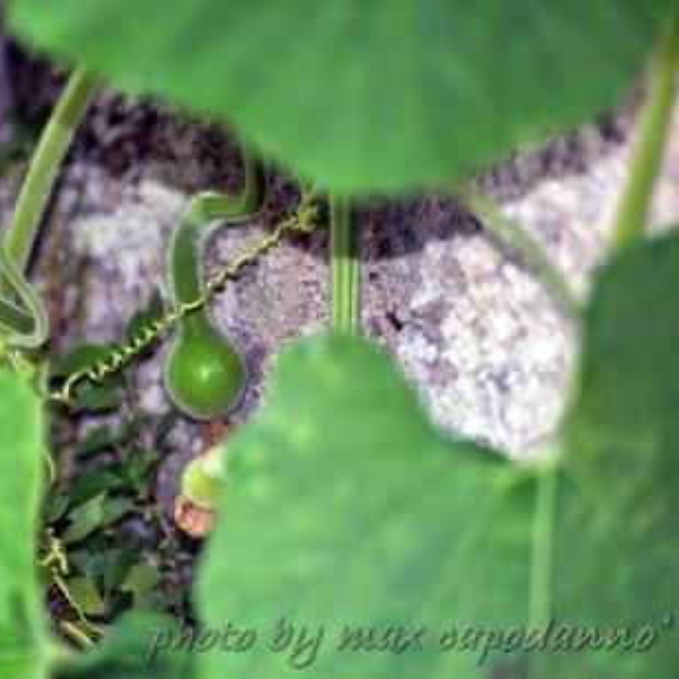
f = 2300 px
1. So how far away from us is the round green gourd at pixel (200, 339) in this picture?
1.000 m
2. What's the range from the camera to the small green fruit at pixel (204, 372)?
0.993 m
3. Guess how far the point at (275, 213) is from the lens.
1.016 m
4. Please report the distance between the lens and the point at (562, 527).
0.719 m
